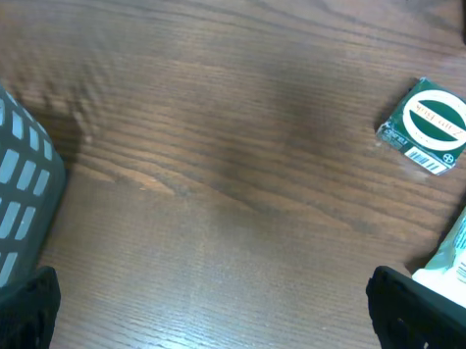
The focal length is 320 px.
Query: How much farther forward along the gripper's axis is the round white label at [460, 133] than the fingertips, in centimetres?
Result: 18.5 centimetres
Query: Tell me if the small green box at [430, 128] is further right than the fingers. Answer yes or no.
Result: yes
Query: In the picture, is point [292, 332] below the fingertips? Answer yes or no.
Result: yes
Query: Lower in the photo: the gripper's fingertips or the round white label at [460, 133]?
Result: the gripper's fingertips
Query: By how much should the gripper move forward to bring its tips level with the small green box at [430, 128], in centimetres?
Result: 19.1 centimetres
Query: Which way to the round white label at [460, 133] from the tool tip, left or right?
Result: right
